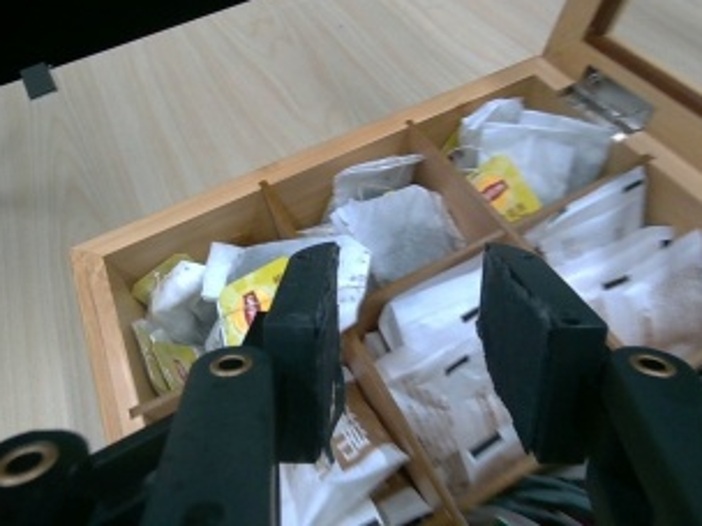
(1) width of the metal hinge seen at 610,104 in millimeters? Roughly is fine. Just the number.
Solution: 17
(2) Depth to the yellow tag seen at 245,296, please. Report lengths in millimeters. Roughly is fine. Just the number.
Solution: 167
